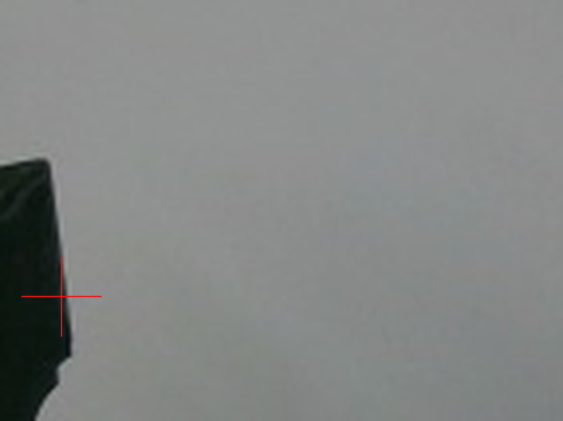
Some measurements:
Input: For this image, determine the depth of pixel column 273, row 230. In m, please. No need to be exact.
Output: 0.19 m
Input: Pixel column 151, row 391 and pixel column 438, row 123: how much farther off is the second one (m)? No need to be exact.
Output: 0.03 m
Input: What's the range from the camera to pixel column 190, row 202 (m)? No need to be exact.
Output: 0.20 m
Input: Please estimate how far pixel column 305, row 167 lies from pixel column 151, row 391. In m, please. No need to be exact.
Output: 0.06 m
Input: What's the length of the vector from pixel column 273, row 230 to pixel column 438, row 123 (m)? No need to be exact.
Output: 0.05 m
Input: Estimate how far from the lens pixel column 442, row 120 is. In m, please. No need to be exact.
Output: 0.21 m
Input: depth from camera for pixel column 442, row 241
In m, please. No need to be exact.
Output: 0.18 m
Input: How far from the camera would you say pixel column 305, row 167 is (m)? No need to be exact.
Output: 0.20 m
